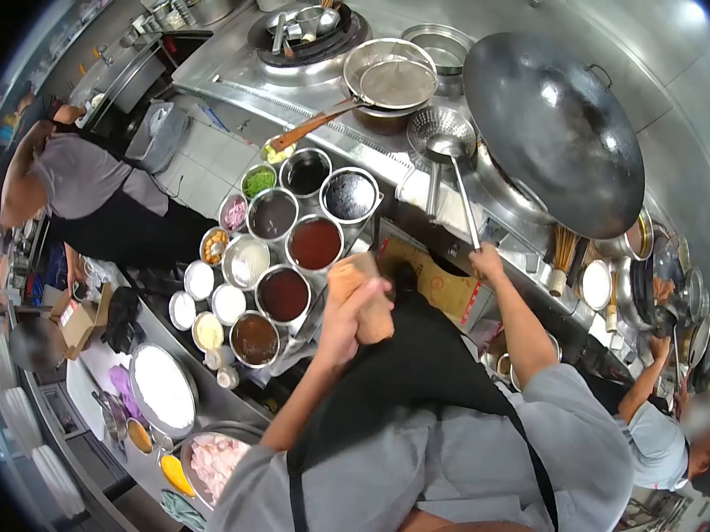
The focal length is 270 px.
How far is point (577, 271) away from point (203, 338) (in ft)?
4.29

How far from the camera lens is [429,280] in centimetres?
155.4

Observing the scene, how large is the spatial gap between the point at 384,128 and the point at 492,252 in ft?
1.85

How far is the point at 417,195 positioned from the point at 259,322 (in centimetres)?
60.1

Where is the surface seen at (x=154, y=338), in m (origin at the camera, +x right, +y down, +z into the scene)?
(-0.660, 0.227, 0.691)

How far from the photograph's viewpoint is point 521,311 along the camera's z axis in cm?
48.8

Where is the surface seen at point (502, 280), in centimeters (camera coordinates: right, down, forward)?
(34.0, 3.3, 56.9)

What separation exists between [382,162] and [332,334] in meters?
0.68

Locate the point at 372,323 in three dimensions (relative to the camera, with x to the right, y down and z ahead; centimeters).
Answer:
(2.5, 8.0, 37.6)

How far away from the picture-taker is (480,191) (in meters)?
0.85

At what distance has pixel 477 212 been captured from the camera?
75.0 cm

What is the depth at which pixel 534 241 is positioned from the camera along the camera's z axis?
825 mm

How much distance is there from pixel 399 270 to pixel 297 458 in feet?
4.60

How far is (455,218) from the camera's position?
76.3cm

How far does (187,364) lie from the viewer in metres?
0.73

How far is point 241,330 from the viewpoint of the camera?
28.50 inches

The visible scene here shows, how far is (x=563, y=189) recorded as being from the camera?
62.8cm
